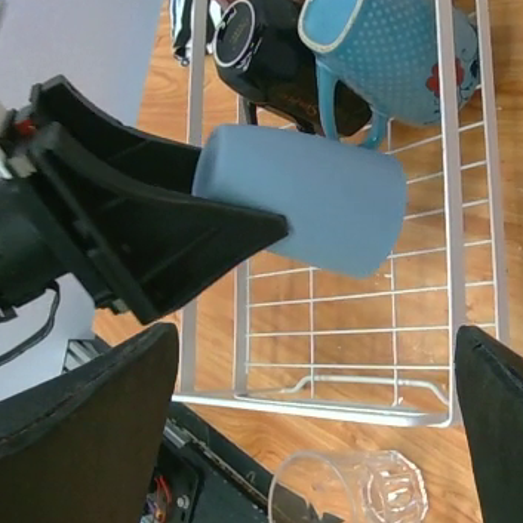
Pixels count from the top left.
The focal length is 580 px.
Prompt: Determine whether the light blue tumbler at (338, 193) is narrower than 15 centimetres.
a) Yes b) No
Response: a

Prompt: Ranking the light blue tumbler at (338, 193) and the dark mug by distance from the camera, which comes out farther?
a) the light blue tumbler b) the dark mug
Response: b

